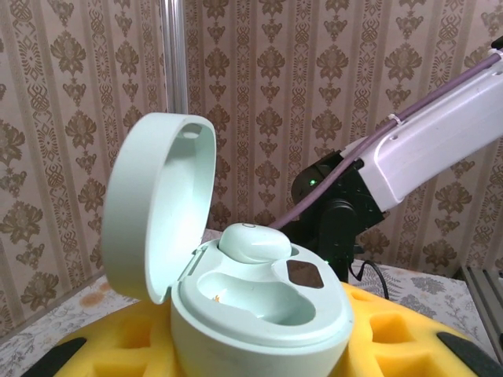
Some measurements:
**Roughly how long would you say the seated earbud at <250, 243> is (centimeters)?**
2.0 centimeters

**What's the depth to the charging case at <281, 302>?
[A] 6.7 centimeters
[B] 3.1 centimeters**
A

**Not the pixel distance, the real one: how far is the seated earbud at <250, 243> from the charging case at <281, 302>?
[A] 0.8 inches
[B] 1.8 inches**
A

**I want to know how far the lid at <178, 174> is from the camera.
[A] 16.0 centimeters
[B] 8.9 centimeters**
B

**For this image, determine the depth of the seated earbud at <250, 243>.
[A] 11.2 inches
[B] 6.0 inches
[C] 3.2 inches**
C

